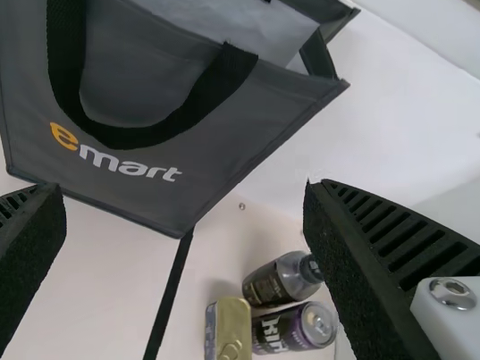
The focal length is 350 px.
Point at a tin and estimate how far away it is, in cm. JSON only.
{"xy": [231, 326], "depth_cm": 50.6}
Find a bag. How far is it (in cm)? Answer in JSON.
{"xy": [22, 71], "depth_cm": 31.9}
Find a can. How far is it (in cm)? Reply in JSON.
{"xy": [285, 331], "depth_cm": 46.1}
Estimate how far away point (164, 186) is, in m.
0.437
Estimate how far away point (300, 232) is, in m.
0.699
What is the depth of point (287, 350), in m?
0.477
